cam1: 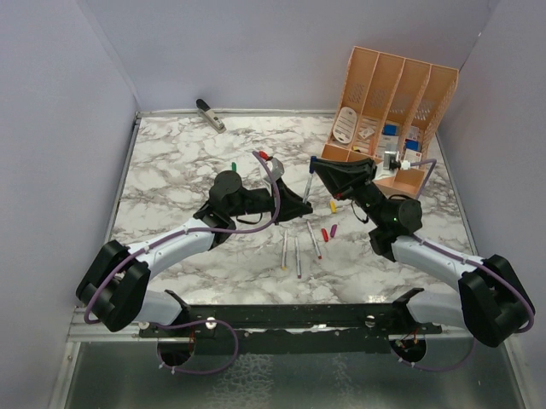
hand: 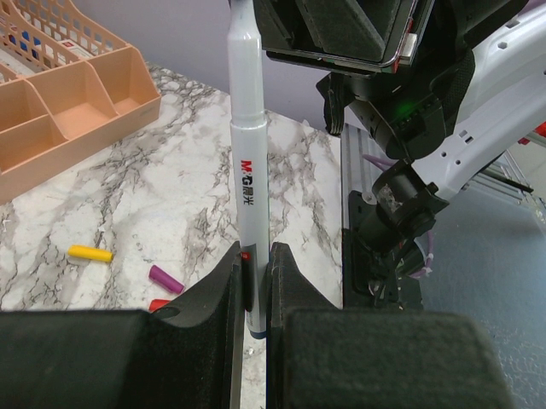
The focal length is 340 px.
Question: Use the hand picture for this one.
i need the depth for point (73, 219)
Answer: 37.6 centimetres

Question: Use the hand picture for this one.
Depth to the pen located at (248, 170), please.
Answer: 9.5 centimetres

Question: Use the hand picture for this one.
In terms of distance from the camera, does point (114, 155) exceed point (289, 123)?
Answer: no

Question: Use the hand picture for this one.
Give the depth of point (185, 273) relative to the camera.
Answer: 38.5 centimetres

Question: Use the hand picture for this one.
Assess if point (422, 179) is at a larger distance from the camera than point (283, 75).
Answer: no

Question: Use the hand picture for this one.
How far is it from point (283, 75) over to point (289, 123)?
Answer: 9.2 centimetres

